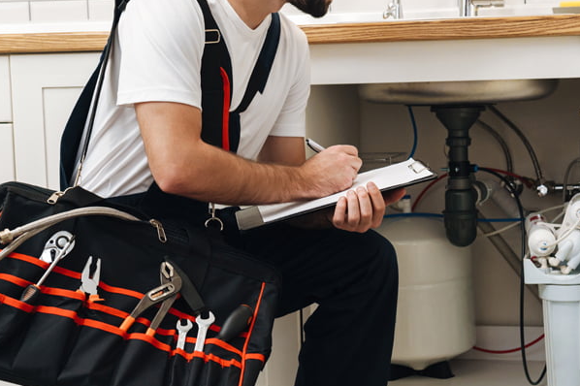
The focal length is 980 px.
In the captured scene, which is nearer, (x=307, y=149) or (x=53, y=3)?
(x=307, y=149)

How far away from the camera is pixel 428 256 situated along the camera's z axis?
2.05 m

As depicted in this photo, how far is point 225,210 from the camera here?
1.67 metres

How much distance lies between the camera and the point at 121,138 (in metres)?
1.52

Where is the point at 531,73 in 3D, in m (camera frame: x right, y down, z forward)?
(0.42, -0.21, 1.69)

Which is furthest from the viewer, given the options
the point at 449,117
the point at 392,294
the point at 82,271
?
the point at 449,117

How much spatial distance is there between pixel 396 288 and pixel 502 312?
2.80 ft

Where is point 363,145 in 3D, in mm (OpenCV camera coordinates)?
(185, -119, 2477)

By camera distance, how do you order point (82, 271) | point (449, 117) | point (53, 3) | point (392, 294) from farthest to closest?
1. point (53, 3)
2. point (449, 117)
3. point (392, 294)
4. point (82, 271)

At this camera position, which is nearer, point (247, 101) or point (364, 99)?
point (247, 101)

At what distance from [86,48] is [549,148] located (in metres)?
1.15

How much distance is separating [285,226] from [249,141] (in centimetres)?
16

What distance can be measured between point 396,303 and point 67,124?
615mm

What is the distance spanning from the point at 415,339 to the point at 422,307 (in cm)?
7

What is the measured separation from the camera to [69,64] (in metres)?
1.87

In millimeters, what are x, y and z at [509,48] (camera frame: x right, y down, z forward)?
(379, -250, 1688)

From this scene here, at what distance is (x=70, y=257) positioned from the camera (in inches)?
54.6

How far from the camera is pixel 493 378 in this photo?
2126 millimetres

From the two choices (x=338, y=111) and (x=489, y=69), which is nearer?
(x=489, y=69)

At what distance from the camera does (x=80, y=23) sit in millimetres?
2459

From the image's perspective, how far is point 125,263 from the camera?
4.61ft

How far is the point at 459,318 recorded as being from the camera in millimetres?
2102

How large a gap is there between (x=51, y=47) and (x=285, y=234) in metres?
0.59
